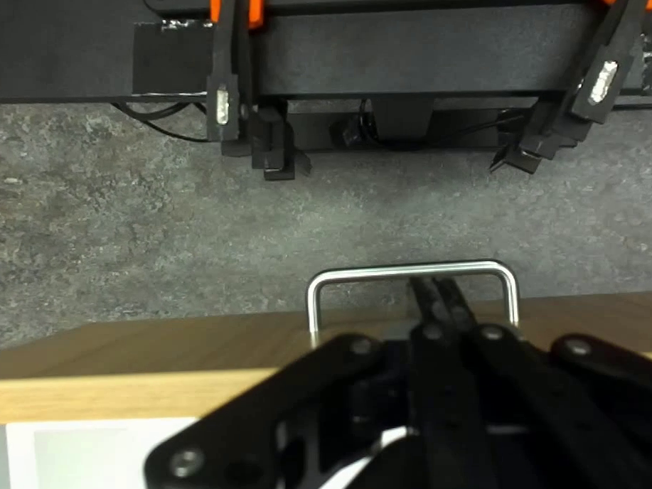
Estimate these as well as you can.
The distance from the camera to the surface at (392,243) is 103.0 cm.
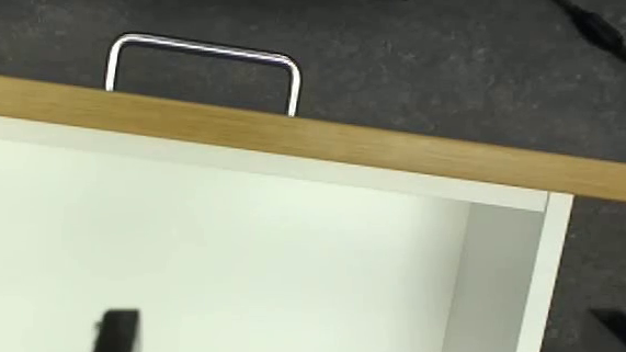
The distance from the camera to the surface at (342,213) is 51.4 cm.
